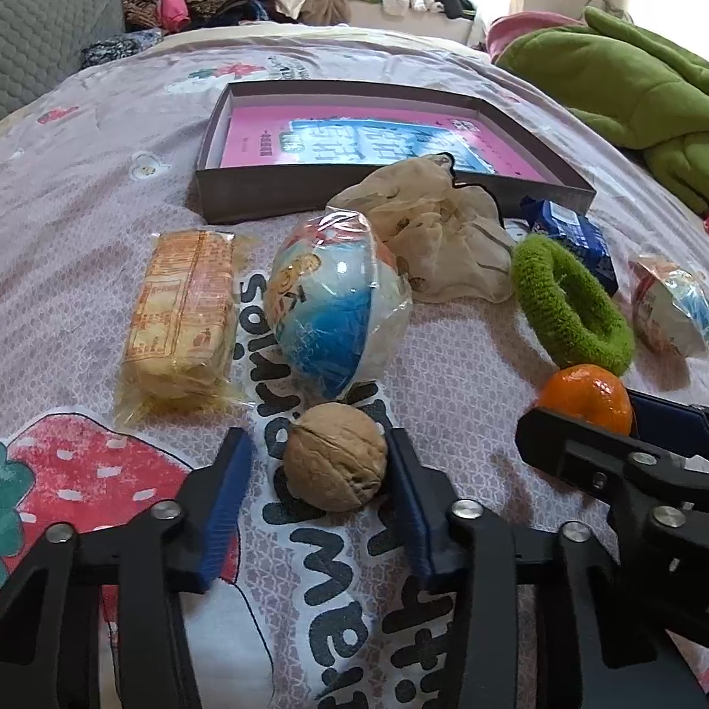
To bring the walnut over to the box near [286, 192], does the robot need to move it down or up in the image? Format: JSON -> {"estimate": "up"}
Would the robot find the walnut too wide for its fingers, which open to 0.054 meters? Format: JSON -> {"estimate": false}
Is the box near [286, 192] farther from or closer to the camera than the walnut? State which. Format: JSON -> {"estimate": "farther"}
